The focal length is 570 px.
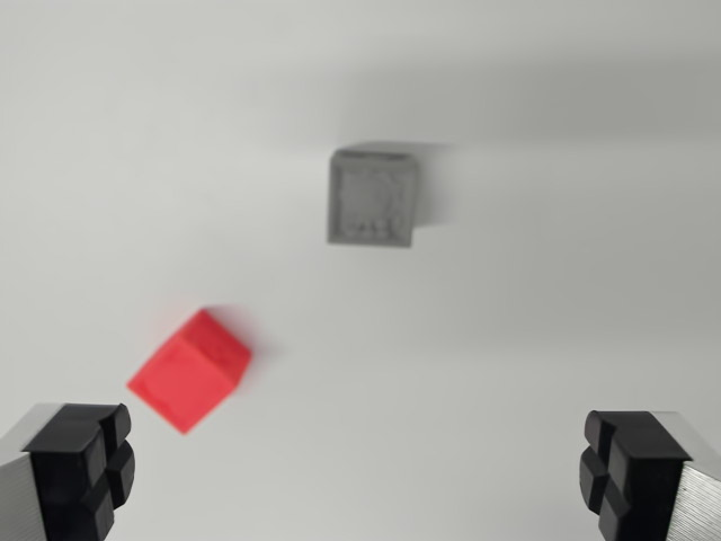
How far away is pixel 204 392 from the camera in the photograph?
0.391 metres

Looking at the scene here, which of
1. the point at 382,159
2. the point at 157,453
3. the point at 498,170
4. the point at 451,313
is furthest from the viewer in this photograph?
the point at 157,453

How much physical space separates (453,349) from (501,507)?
0.148 m

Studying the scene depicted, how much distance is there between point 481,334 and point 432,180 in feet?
0.403

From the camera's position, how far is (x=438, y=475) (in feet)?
1.532

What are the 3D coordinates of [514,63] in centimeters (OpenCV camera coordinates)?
(9.5, -13.8, 37.9)

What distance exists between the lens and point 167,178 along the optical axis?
401 millimetres

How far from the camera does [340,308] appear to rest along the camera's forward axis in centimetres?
42.7

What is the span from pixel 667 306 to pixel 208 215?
34.2cm

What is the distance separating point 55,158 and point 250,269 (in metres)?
0.153

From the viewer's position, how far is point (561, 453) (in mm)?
461

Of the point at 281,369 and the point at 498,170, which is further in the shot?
the point at 281,369

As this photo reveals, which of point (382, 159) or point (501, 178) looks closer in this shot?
point (382, 159)

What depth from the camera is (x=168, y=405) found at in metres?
0.394

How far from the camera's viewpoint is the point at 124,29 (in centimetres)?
37.5

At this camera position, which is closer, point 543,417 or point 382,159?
point 382,159

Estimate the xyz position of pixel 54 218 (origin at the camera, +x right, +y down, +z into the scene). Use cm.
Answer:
(-22.5, -3.9, 41.0)

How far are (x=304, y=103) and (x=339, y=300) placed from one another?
0.142 m

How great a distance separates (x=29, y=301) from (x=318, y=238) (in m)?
0.221

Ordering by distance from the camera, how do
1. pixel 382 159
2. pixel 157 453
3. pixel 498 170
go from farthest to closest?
pixel 157 453, pixel 498 170, pixel 382 159

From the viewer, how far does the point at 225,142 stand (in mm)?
394

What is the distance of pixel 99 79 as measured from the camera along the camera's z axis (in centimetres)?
38.4

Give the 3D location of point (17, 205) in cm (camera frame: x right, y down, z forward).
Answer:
(-25.0, -4.7, 40.8)
